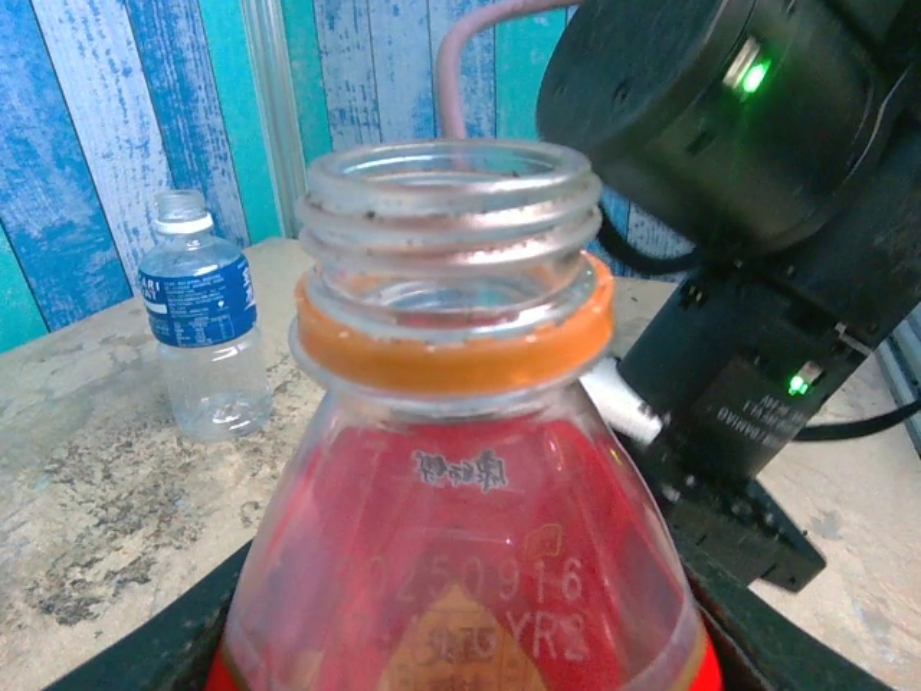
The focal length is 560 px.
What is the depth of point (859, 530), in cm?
29.0
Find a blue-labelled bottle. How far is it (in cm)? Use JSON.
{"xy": [196, 281], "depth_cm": 32.5}
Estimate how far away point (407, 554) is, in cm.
6.1
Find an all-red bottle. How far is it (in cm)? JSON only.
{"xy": [462, 536], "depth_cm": 6.2}
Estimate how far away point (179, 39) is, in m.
0.636
